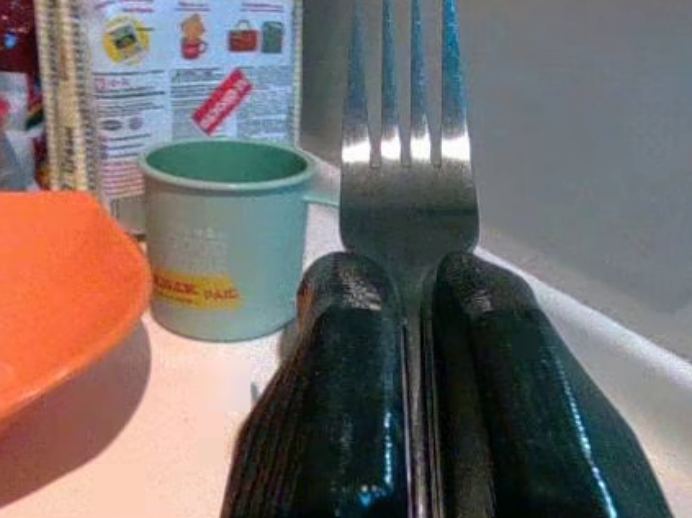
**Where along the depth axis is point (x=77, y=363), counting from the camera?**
I'd estimate 193 mm.

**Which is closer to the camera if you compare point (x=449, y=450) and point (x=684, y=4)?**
Point (x=449, y=450) is closer to the camera.

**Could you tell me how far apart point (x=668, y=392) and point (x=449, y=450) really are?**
About 227 mm.

